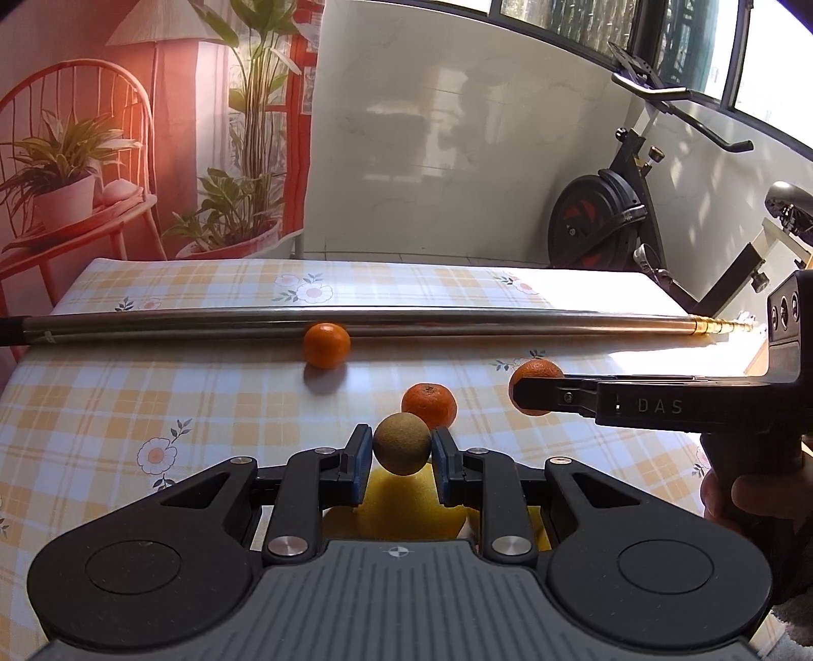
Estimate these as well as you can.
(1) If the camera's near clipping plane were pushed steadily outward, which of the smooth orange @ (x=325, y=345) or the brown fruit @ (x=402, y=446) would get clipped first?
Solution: The brown fruit
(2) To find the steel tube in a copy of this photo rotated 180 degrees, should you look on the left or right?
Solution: Right
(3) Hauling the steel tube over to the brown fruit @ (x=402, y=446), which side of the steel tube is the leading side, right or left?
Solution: Right
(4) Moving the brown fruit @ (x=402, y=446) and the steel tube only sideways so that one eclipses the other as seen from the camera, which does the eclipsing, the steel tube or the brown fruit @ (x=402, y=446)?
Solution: The brown fruit
